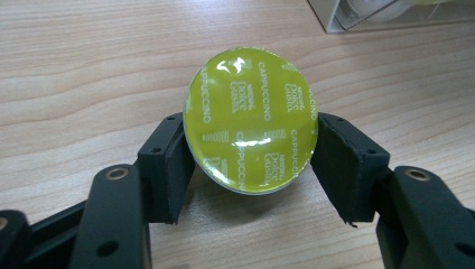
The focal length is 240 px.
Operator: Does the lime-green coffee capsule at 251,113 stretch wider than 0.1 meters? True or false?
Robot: False.
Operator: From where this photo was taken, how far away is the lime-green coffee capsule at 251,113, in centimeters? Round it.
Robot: 8
